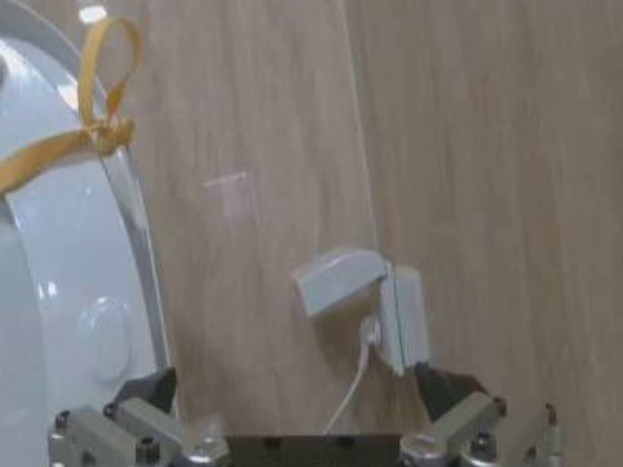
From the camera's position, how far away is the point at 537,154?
0.398 meters

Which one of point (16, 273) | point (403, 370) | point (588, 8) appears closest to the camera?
point (588, 8)

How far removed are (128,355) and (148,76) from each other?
421 millimetres

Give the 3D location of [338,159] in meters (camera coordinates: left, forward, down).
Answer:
(-0.036, 0.712, -0.080)

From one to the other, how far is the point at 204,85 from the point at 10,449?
424mm

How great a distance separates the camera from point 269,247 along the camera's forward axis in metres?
0.686

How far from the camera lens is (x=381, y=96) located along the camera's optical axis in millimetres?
713

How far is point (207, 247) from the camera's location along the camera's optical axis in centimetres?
67.3

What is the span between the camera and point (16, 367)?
0.418 meters

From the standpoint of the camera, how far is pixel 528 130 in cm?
40.5

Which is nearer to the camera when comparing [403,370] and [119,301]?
[119,301]

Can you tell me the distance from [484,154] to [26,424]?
0.449 m

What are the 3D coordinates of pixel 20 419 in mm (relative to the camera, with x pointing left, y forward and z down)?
(253, 413, 122)

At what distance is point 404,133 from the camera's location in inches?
25.69

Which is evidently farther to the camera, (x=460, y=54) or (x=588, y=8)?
(x=460, y=54)

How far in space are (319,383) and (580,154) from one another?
419 mm

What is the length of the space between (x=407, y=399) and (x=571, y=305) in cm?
34.5

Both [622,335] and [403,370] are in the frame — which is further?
[403,370]

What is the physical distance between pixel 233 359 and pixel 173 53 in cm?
33.3

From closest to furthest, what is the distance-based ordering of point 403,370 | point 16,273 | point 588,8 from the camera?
point 588,8 → point 16,273 → point 403,370

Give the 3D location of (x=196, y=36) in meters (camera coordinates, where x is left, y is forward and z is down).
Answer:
(0.165, 0.697, -0.212)

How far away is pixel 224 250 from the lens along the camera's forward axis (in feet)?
2.219

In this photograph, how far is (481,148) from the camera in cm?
47.7
